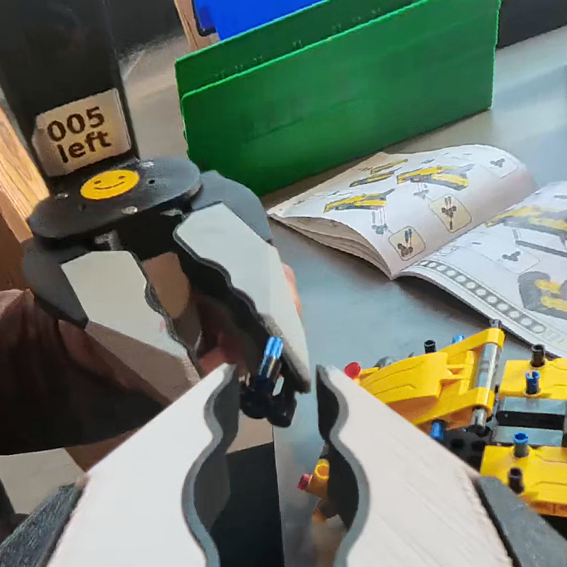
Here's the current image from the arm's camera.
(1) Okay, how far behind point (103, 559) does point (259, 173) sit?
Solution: Roughly 48.8 cm
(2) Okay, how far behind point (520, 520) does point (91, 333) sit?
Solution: Roughly 10.4 cm
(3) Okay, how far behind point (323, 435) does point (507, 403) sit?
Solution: Roughly 7.9 cm
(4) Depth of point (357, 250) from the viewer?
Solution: Roughly 39.7 cm
